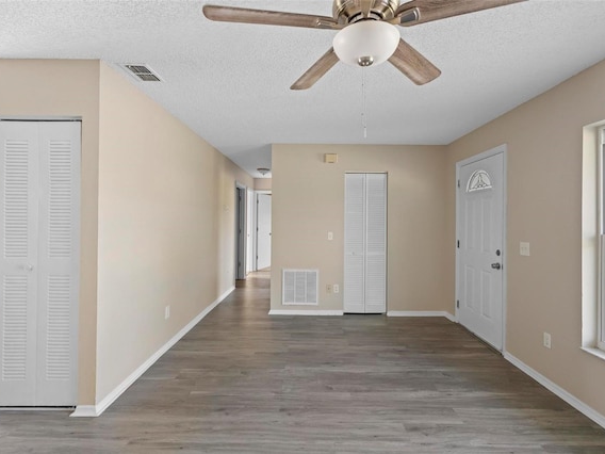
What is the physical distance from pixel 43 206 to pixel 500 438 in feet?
10.8

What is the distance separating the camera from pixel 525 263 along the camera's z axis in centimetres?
294

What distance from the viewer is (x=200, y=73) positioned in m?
2.43

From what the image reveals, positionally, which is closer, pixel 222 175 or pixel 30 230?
pixel 30 230

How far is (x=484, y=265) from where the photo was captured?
12.0ft

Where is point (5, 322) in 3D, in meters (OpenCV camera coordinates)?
(-2.00, 0.64, 2.29)

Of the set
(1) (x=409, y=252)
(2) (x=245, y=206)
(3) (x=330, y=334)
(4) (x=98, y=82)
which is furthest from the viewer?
(2) (x=245, y=206)

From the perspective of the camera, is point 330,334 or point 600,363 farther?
point 330,334

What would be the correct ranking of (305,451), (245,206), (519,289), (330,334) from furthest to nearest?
1. (245,206)
2. (330,334)
3. (519,289)
4. (305,451)

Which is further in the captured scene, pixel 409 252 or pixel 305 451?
pixel 409 252

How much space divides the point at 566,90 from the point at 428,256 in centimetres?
262

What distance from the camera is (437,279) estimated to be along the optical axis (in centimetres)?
466

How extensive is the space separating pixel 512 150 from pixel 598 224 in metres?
1.09

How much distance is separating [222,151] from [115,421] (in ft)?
12.5

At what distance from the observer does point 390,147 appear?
4632 millimetres

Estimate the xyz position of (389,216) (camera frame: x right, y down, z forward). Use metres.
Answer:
(1.22, -0.14, 4.66)

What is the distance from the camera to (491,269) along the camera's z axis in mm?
3497

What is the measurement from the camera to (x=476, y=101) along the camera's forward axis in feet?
9.61

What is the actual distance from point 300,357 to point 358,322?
1352mm

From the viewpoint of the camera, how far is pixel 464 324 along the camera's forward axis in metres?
4.12

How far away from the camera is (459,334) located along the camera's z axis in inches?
153

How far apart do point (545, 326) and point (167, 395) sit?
3015 millimetres

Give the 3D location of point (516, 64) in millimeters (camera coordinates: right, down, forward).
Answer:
(1439, -1095, 2228)
